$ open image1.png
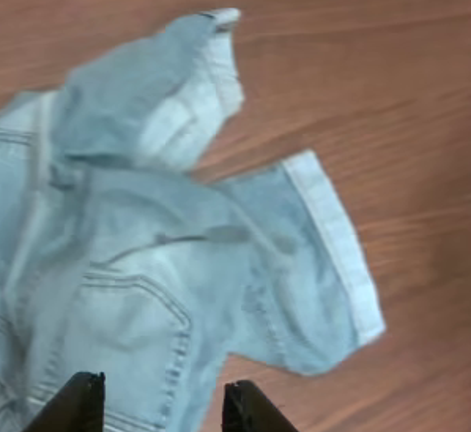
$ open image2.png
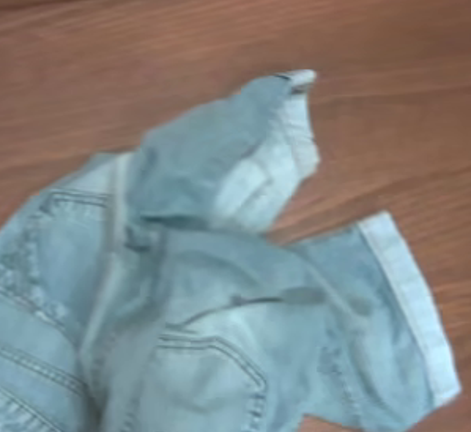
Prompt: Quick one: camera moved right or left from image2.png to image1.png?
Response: Right

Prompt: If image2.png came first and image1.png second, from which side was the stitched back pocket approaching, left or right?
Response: Right

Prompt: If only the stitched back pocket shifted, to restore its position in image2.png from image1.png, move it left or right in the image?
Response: Right

